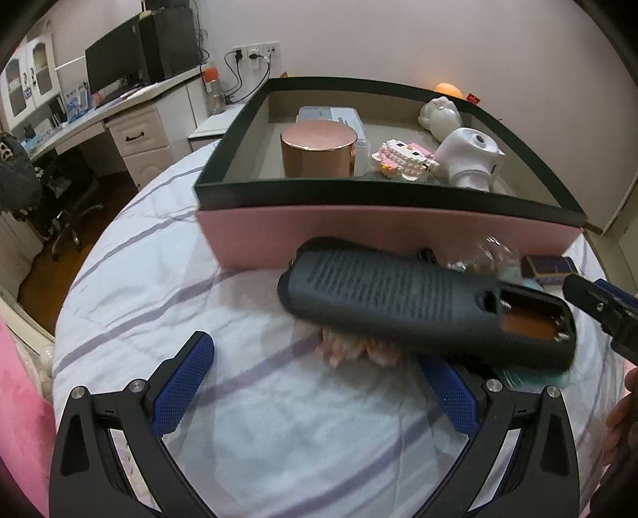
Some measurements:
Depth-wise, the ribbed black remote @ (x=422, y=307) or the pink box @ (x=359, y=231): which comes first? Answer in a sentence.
Comparing how far the ribbed black remote @ (x=422, y=307) and the pink box @ (x=359, y=231) are from the camera, the nearer is the ribbed black remote.
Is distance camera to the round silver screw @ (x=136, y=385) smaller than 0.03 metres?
No
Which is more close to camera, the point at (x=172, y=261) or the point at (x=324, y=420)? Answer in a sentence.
Between the point at (x=172, y=261) and the point at (x=324, y=420), the one closer to the camera is the point at (x=324, y=420).
